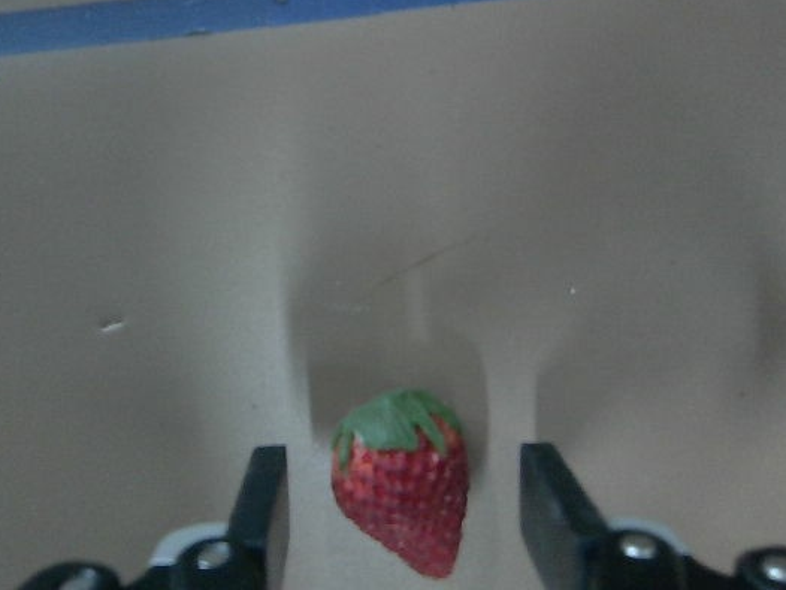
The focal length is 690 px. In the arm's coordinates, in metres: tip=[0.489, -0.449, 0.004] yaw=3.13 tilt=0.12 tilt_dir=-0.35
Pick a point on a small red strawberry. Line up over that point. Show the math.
Small red strawberry: at (401, 501)
Spot straight below the gripper: (402, 483)
Gap right in the picture: about 0.001 m
Gap up in the picture: about 0.004 m
Picture right, in the arm's axes = (cos(yaw), sin(yaw)) = (cos(3.13), sin(3.13)) = (-1.000, 0.012)
Picture up, in the arm's axes = (-sin(yaw), cos(yaw)) = (-0.012, -1.000)
Move = gap right * picture right + gap up * picture up = 0.001 * (-1.000, 0.012) + 0.004 * (-0.012, -1.000) = (-0.001, -0.004) m
Goal = tip + move = (0.489, -0.449) + (-0.001, -0.004) = (0.488, -0.453) m
Distance to move = sqrt((-0.001)^2 + (-0.004)^2) = 0.004 m
Already lined up (within 0.02 m)? 0.004 < 0.02, so yes
